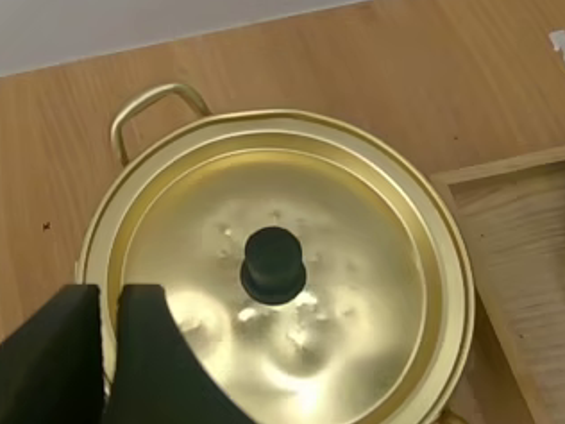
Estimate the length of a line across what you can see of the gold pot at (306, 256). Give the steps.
Physical size ≈ 16.9 cm
Opposite edges: (110, 192), (460, 370)
Size in pixels = √((460 − 110)² + (370 − 192)²) = 393 px
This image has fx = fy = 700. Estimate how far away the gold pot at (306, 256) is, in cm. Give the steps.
Depth = focal length × physical size ÷ size in pixels = 700 × 16.9 ÷ 393 = 30.1 cm
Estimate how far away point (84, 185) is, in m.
0.421
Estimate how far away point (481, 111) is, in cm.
42.6
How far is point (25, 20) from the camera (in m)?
0.432
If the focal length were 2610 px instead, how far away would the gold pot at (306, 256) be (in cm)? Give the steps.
Depth = focal length × physical size ÷ size in pixels = 2610 × 16.9 ÷ 393 = 112.2 cm
